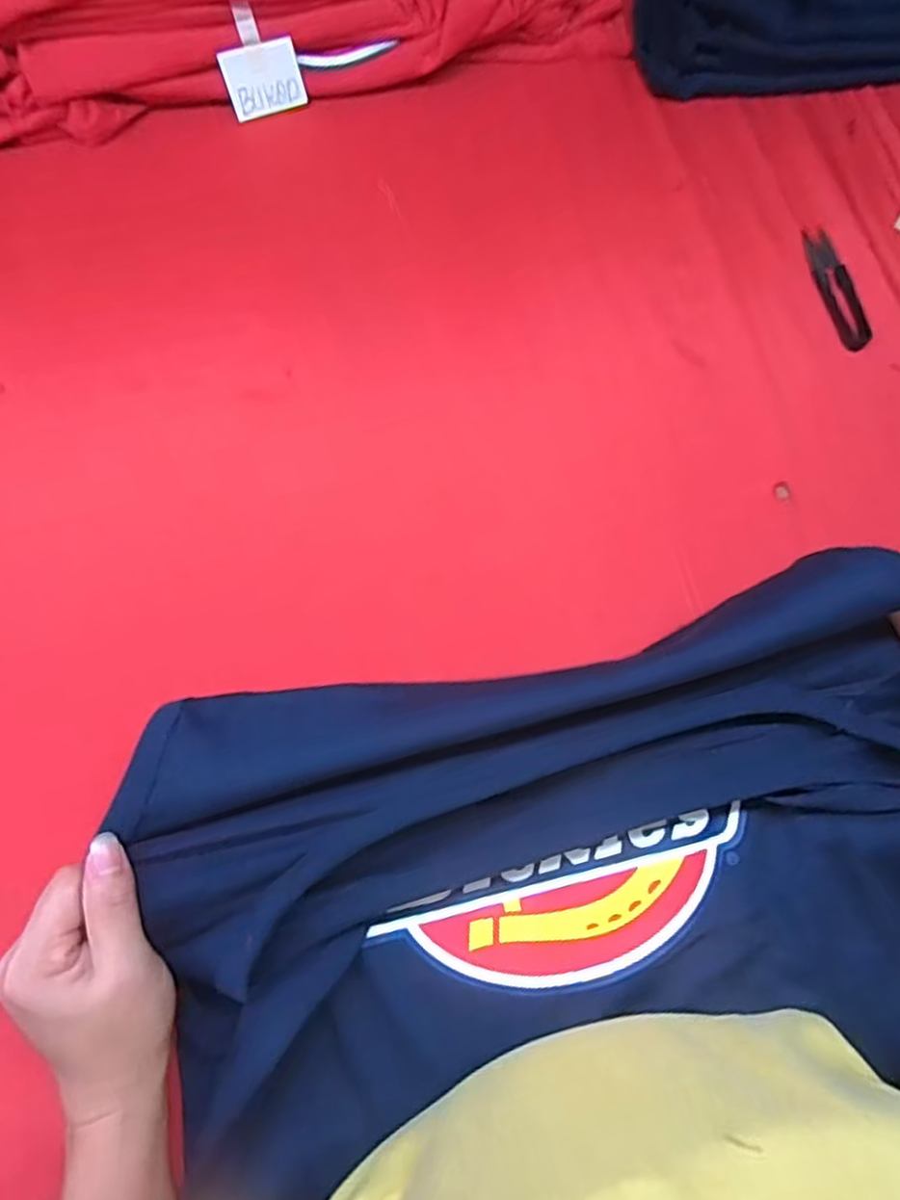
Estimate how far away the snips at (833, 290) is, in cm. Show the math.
Edges: (811, 231), (863, 349)
Physical span ≈ 8.9 cm
Apparent span = √((863 - 811)² + (349 - 231)²) = 129 px
Focal length ≈ 700 px
Depth = focal length · physical span / apparent span = 700 · 8.9 / 129 = 48.3 cm
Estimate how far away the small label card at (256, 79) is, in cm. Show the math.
Edges: (226, 90), (300, 69)
Physical span ≈ 5.5 cm
Apparent span = √((300 - 226)² + (90 - 69)²) = 77 px
Depth = focal length · physical span / apparent span = 700 · 5.5 / 77 = 50.0 cm
